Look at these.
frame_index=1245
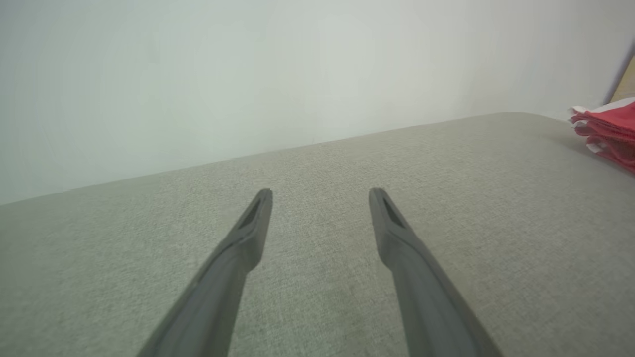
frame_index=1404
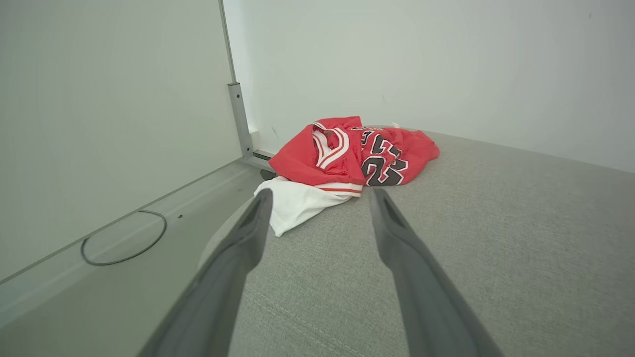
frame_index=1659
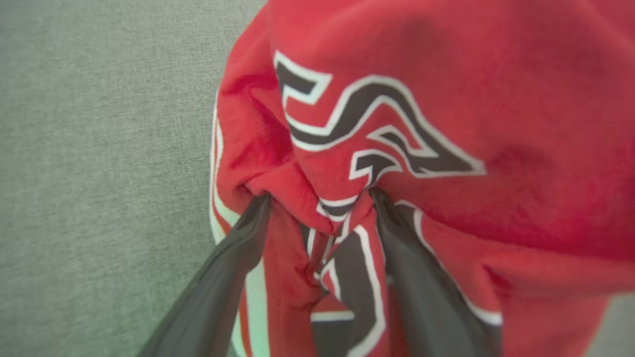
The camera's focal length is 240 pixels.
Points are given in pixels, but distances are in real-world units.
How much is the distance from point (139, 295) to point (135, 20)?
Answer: About 6.4 inches
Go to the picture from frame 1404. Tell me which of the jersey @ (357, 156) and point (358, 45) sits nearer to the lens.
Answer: The jersey @ (357, 156)
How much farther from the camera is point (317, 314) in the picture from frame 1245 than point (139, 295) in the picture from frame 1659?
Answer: 1.8 inches
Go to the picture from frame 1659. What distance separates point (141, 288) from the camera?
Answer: About 3.6 inches
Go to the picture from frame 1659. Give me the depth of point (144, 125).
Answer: About 4.5 inches
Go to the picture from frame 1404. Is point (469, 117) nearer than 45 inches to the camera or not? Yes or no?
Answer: Yes
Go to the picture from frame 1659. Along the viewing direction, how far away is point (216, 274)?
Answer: About 2.7 inches
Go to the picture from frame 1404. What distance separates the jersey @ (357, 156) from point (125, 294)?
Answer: About 28.4 inches
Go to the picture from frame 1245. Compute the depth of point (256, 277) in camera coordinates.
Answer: About 6.2 inches
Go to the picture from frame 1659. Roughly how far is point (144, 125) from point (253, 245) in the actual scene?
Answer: About 3.4 inches
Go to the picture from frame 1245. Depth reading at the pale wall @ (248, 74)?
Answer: About 17.4 inches
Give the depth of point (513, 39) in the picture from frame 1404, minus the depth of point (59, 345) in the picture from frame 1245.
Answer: 15.5 inches
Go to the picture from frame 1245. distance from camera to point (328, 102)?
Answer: About 20.5 inches
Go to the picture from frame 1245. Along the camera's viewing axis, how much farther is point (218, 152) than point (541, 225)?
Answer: About 11.6 inches
